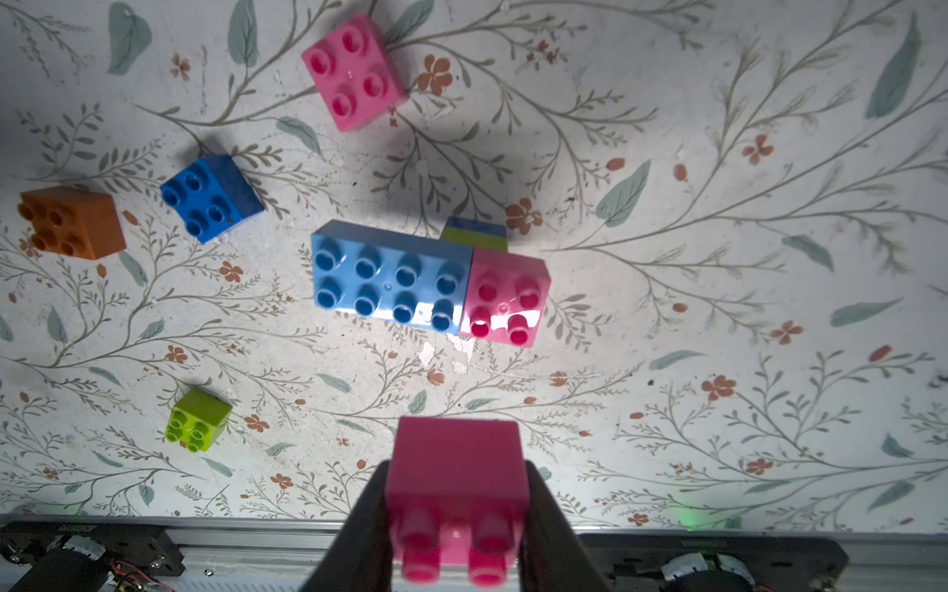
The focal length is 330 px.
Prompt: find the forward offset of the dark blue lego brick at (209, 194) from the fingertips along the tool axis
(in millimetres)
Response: ~106 millimetres

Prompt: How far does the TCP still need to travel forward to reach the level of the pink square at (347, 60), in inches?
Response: ~3.9 inches

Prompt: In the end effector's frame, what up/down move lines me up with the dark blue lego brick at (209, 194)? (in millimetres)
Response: 54 millimetres up

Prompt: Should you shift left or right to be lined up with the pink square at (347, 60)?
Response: left

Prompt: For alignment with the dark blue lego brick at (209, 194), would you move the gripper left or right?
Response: left

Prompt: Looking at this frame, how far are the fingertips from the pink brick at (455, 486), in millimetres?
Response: ~24 millimetres

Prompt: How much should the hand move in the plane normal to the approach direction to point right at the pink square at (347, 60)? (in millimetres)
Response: 48 millimetres left; 106 millimetres up

